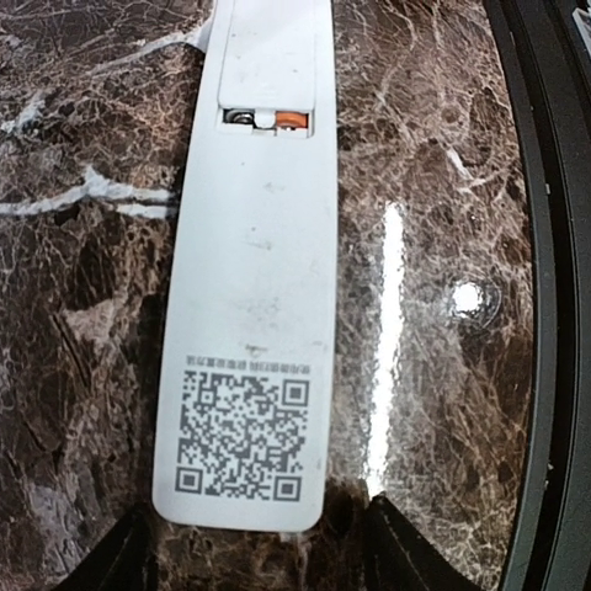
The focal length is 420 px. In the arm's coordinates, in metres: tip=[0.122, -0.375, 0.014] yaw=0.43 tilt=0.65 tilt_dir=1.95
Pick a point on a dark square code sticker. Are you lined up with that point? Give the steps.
Dark square code sticker: pixel (240, 434)
Going straight down, the gripper lands at: (261, 520)
Offset right in the image ~ -0.005 m
Offset up in the image ~ 0.023 m
Image right, in the arm's axes = (cos(yaw), sin(yaw)) = (cos(0.43), sin(0.43)) = (0.909, 0.417)
Image up, in the arm's axes = (-sin(yaw), cos(yaw)) = (-0.417, 0.909)
Move = offset right * image right + offset up * image up = -0.005 * (0.909, 0.417) + 0.023 * (-0.417, 0.909) = (-0.014, 0.019) m
New position = tip + move = (0.122, -0.375) + (-0.014, 0.019) = (0.108, -0.356) m
Distance to move = sqrt((-0.014)**2 + 0.019**2) = 0.024 m
Lined up (within 0.02 m)? 0.024 >= 0.02, so no
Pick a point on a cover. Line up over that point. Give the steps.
Cover: pixel (267, 57)
Going straight down, the gripper lands at: (261, 520)
Offset right in the image ~ 0.002 m
Offset up in the image ~ 0.116 m
Image right, in the arm's axes = (cos(yaw), sin(yaw)) = (cos(0.43), sin(0.43)) = (0.909, 0.417)
Image up, in the arm's axes = (-sin(yaw), cos(yaw)) = (-0.417, 0.909)
Move = offset right * image right + offset up * image up = 0.002 * (0.909, 0.417) + 0.116 * (-0.417, 0.909) = (-0.047, 0.106) m
New position = tip + move = (0.122, -0.375) + (-0.047, 0.106) = (0.075, -0.269) m
Distance to move = sqrt((-0.047)**2 + 0.106**2) = 0.116 m
Lined up before the move (within 0.02 m)? 0.116 >= 0.02, so no
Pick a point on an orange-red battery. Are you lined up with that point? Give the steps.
Orange-red battery: pixel (288, 118)
Going straight down, the gripper lands at: (261, 520)
Offset right in the image ~ 0.007 m
Offset up in the image ~ 0.095 m
Image right, in the arm's axes = (cos(yaw), sin(yaw)) = (cos(0.43), sin(0.43)) = (0.909, 0.417)
Image up, in the arm's axes = (-sin(yaw), cos(yaw)) = (-0.417, 0.909)
Move = offset right * image right + offset up * image up = 0.007 * (0.909, 0.417) + 0.095 * (-0.417, 0.909) = (-0.033, 0.089) m
New position = tip + move = (0.122, -0.375) + (-0.033, 0.089) = (0.089, -0.286) m
Distance to move = sqrt((-0.033)**2 + 0.089**2) = 0.095 m
Lined up (within 0.02 m)? 0.095 >= 0.02, so no
